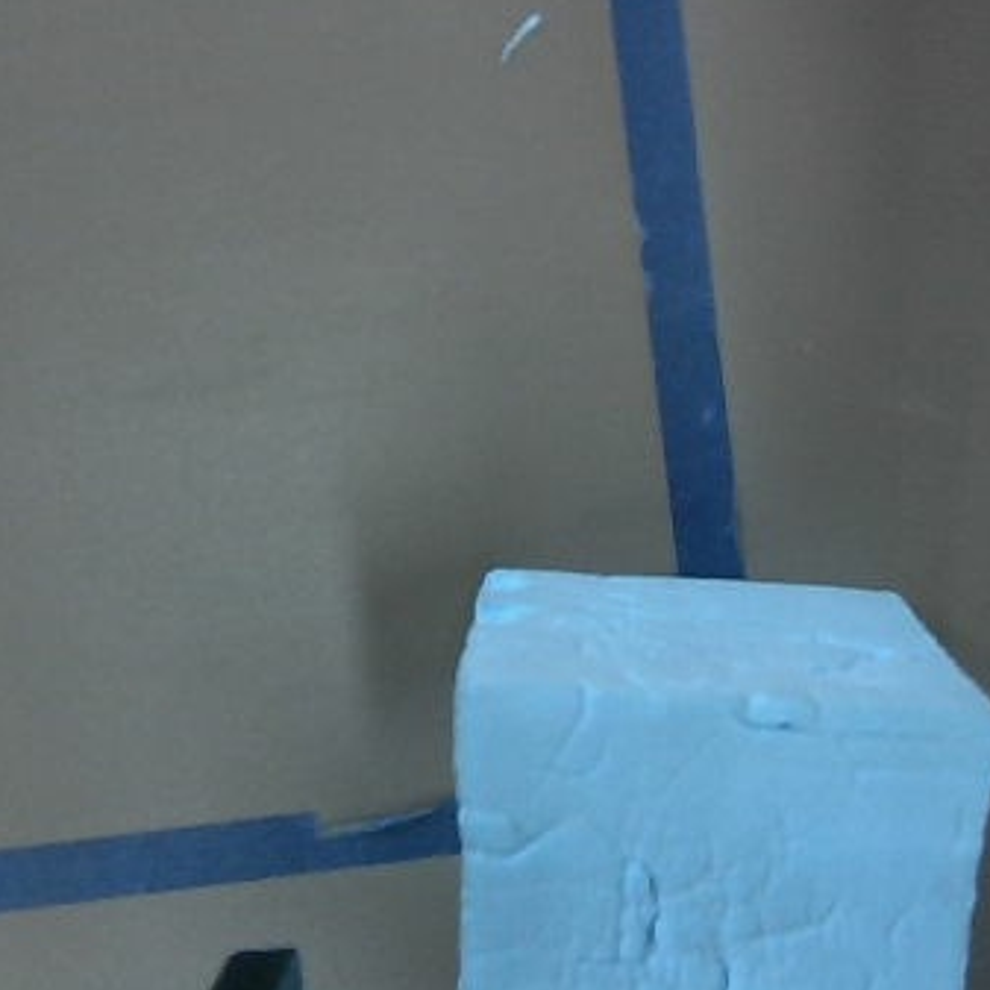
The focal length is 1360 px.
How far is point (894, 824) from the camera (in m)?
0.165
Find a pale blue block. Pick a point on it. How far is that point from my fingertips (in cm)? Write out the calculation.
Where the fingertips would meet: pixel (709, 971), depth ≈ 16.0 cm
Pale blue block: pixel (730, 779), depth ≈ 16.6 cm
Ahead = object depth − fingertip depth = 16.6 − 16.0 = 0.6 cm
Right of the fingertips ≈ 0.3 cm
Down from the fingertips ≈ -2.1 cm
Straight-line distance = √(ahead² + right² + down²) = √(0.6² + 0.3² + (-2.1)²) = 2.2 cm
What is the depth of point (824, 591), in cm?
20.6
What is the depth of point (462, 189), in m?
0.205
